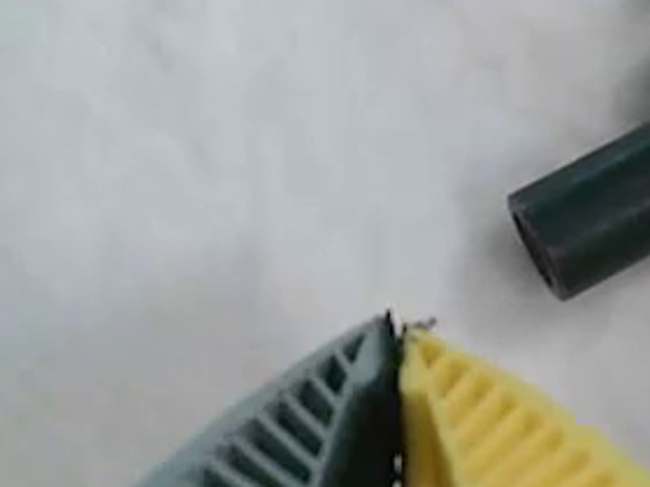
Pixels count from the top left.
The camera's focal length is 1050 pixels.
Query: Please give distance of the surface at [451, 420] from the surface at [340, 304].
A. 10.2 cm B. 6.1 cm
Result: B
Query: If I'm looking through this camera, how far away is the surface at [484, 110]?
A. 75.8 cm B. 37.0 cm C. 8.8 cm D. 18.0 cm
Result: D
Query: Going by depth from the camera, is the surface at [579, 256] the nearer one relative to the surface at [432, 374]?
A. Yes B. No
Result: B
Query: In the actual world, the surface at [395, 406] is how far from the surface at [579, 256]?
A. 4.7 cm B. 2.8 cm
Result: A
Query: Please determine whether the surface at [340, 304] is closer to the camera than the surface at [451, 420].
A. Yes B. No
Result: B
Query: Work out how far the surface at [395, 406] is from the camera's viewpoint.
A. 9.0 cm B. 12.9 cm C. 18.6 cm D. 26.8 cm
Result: B
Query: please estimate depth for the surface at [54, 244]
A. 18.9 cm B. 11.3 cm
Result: A
